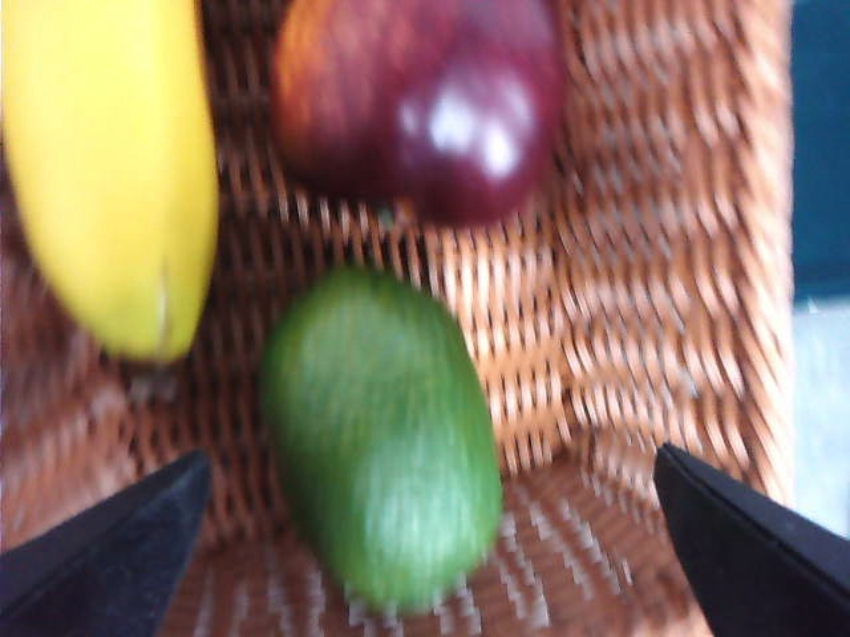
tool tip to the wicker basket at <638, 266> along axis	2.0 inches
TCP line-up move for the wicker basket at <638, 266>	2.1 inches right; 1.1 inches up
estimated depth of the dark purple-maroon fruit at <433, 101>	4.4 inches
depth at the avocado at <379, 439>	4.9 inches
the yellow banana at <112, 171> depth along approach from the gripper tips	0.5 inches
the avocado at <379, 439> left/right from fingers	0.5 inches left
